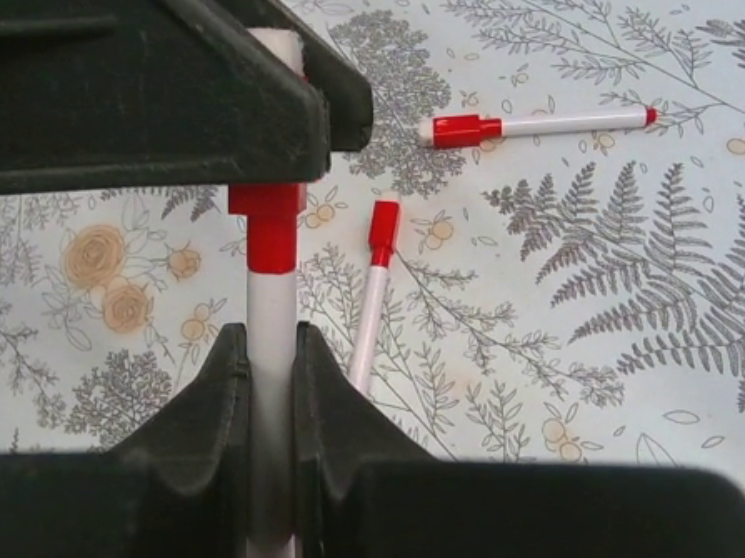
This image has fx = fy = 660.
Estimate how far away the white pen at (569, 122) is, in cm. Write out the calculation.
Real size ≈ 11.3 cm
Edge pixels: (418, 134), (658, 116)
Size in the image = √((658 - 418)² + (134 - 116)²) = 241 px
Depth = focal length × real size / size in the image = 660 × 11.3 / 241 = 30.9 cm
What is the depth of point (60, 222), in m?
0.388
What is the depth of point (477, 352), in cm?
29.4
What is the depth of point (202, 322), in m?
0.336
